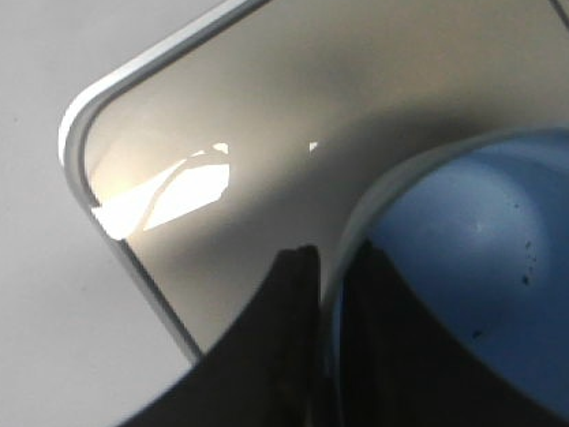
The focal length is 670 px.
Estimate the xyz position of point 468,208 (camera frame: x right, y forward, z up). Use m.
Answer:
(0.051, 0.184, 0.001)

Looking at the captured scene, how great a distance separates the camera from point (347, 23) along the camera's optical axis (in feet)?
0.553

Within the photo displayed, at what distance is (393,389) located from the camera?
7.5 centimetres

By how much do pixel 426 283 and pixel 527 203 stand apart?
0.035m

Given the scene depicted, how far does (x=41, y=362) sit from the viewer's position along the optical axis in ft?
0.720

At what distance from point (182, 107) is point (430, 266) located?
81 mm

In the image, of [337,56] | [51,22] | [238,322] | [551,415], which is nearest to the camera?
[551,415]

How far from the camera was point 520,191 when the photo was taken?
180mm

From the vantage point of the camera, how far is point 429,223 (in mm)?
186

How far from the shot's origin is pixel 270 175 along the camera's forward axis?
17.4 centimetres

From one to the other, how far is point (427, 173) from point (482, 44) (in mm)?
37

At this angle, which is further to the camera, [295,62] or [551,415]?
[295,62]

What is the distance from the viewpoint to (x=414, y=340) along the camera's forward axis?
0.088 meters

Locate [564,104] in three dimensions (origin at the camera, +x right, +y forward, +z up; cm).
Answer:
(7.4, 17.2, 2.9)

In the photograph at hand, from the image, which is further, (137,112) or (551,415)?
(137,112)

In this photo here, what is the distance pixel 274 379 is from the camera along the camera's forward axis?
3.11 inches

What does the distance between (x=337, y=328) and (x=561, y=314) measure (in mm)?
84

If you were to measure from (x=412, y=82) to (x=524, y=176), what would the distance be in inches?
1.56

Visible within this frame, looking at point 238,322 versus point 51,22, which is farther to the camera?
point 51,22

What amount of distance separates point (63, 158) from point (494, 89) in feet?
0.415

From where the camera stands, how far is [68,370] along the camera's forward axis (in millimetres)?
220

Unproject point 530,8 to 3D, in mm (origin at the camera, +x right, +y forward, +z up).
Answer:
(65, 169, 54)

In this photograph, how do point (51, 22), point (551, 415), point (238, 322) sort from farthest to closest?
1. point (51, 22)
2. point (238, 322)
3. point (551, 415)
